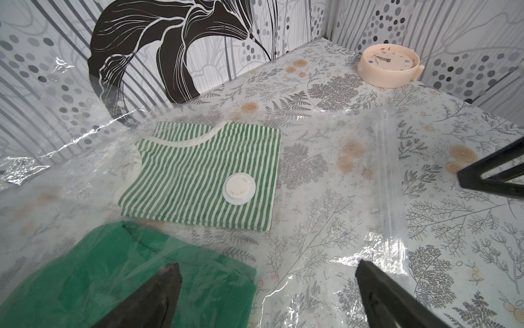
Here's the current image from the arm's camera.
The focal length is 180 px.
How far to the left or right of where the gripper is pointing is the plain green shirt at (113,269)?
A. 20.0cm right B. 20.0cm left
B
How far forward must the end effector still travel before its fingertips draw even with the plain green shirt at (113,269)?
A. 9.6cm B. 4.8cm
A
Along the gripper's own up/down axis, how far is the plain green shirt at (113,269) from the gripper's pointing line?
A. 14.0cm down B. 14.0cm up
A
